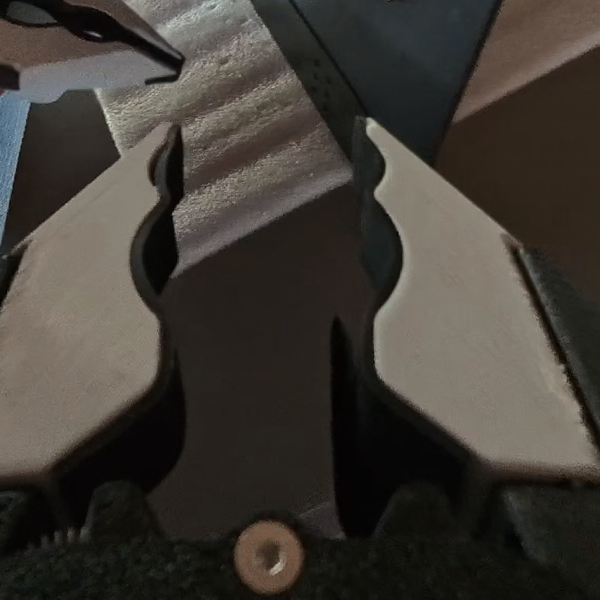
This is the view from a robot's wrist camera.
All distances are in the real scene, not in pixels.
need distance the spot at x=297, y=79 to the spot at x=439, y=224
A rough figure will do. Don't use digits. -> one hundred seventy-four millimetres
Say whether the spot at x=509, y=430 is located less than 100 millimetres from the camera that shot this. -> yes
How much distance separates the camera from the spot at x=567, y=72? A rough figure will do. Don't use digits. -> two hundred twenty-six millimetres
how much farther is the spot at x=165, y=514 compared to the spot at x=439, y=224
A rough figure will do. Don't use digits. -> one hundred eleven millimetres
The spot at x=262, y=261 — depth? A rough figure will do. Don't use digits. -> two hundred twenty-nine millimetres
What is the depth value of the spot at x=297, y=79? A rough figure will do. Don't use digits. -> two hundred forty-seven millimetres
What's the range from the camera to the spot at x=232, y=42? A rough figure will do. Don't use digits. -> two hundred sixty-two millimetres
